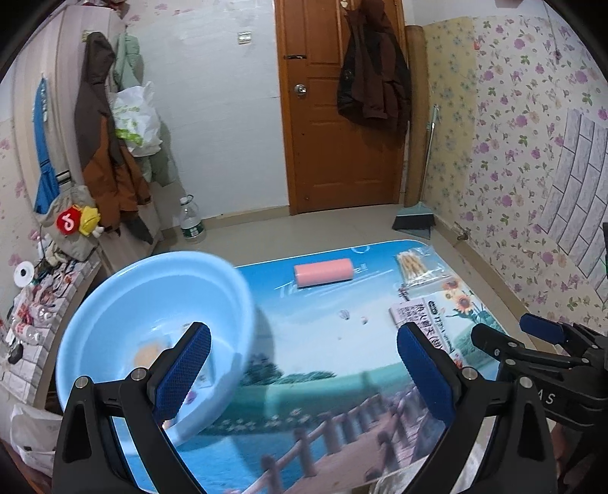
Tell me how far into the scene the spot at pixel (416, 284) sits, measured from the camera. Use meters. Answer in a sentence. The distance between the lens and the spot at pixel (416, 284) is 0.338 meters.
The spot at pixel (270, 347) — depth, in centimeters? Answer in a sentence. Relative to the camera, the spot at pixel (270, 347) sits at a depth of 27.1 centimeters.
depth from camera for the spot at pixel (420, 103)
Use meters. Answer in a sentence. The spot at pixel (420, 103) is at a depth of 1.170 meters.
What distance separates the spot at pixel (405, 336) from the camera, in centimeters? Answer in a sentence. The camera sees the spot at pixel (405, 336) at a depth of 9.9 centimeters.
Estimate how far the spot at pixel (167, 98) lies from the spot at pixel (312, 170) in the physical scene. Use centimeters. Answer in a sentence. The Euclidean distance from the spot at pixel (312, 170) to the spot at pixel (167, 98) measures 111.1 centimeters.
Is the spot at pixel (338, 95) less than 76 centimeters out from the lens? No
